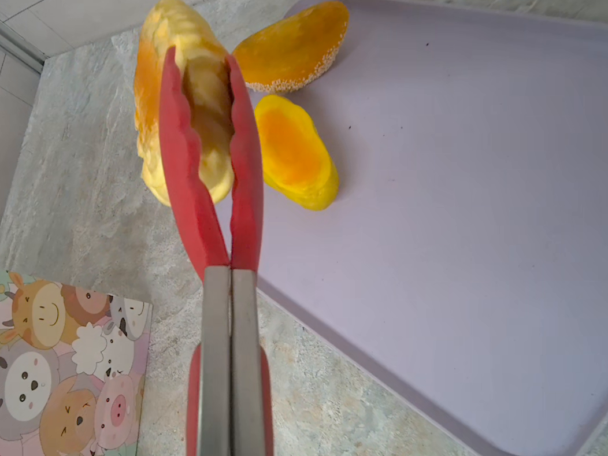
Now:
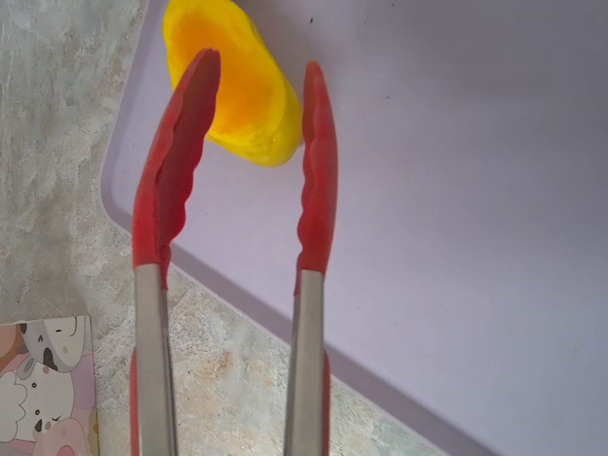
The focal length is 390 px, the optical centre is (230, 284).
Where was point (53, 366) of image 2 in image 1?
[125, 332]
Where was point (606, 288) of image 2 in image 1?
[510, 305]
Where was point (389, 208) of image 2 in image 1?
[388, 247]
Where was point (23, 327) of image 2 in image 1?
[111, 298]
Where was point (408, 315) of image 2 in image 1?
[393, 316]
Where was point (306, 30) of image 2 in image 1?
[346, 132]
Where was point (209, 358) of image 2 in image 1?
hidden
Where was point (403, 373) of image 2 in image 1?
[387, 353]
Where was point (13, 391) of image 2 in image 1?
[98, 340]
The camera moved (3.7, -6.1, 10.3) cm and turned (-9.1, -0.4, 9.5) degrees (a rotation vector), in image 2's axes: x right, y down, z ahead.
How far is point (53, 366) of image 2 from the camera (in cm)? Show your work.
In image 1: (125, 332)
Lens distortion: small, but non-square pixels can throw off triangulation
Depth by eye ~ 31.0 cm
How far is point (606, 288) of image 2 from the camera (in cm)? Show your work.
In image 1: (510, 305)
Lens distortion: small
With the camera's turn undone = (510, 305) rotated by (9.1, 0.4, -9.5) degrees = (512, 195)
Parallax in x = 512 - 606 = -94 px
Pixels from centre = 512 - 230 = 282 px
Depth = (focal length * move right - pixels from centre * move ahead) / parallax = (390 * 3.7 - 282 * 10.3) / (-94) = (1443 - 2904.6) / (-94) = -1461.6 / (-94) = 15.5 cm
